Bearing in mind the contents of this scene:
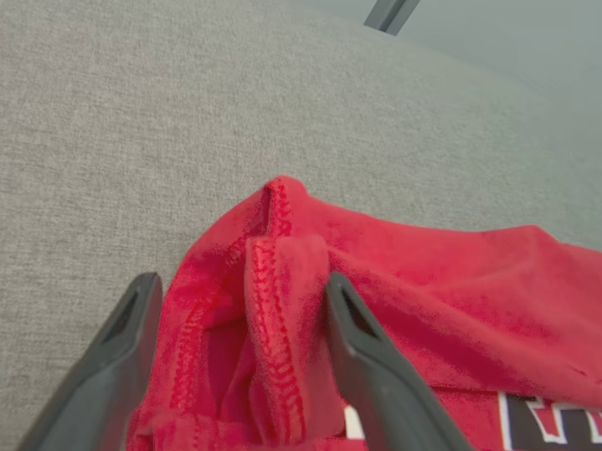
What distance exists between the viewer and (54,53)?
17.9cm

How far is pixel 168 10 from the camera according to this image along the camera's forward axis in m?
0.243

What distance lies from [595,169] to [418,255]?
0.255 m

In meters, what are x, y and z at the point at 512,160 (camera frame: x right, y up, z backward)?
(0.140, 0.043, -0.292)

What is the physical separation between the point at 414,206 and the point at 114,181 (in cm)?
14.3

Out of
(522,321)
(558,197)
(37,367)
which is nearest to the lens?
(37,367)

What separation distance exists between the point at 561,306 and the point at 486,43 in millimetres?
656

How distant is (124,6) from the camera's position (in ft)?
0.748

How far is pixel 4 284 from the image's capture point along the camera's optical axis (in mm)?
114

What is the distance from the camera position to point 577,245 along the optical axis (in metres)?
0.236

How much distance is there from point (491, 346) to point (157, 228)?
132mm

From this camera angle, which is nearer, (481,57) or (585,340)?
(585,340)

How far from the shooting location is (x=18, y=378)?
4.02 inches

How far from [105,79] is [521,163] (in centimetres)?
26.2

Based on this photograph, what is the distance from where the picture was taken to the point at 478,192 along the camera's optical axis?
0.815 feet

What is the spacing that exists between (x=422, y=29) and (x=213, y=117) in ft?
2.014

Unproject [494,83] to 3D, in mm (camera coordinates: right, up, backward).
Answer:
(168, 124, -388)

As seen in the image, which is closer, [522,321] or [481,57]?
[522,321]

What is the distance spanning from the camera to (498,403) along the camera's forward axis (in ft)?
0.543

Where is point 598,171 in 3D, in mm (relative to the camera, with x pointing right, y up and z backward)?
(233, 42, -350)

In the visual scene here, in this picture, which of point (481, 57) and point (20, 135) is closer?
point (20, 135)

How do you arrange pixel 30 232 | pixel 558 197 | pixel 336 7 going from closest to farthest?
pixel 30 232, pixel 558 197, pixel 336 7

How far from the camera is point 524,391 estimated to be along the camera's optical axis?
0.548 feet
